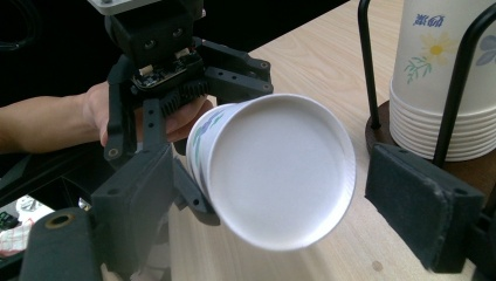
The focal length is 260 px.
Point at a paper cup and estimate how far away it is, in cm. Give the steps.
Pixel: (270, 155)
Endpoints: (214, 207), (342, 125)
Size in the image = √((342 − 214)² + (207 − 125)²) = 152 px
True size ≈ 5.2 cm
Depth = focal length × true size / size in the image = 260 × 5.2 / 152 = 8.9 cm
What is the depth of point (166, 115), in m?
0.167
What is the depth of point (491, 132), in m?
0.166
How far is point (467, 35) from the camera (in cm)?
11.5
